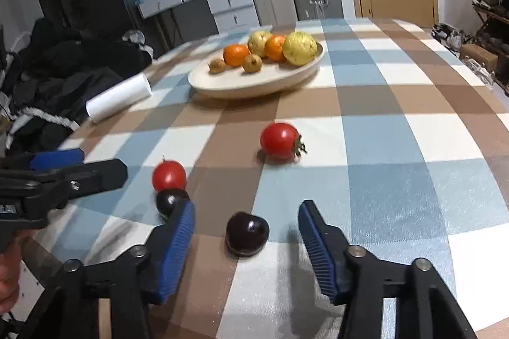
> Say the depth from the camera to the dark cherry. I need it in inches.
I'd estimate 4.9 inches.
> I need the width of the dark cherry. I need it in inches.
About 0.9 inches across.
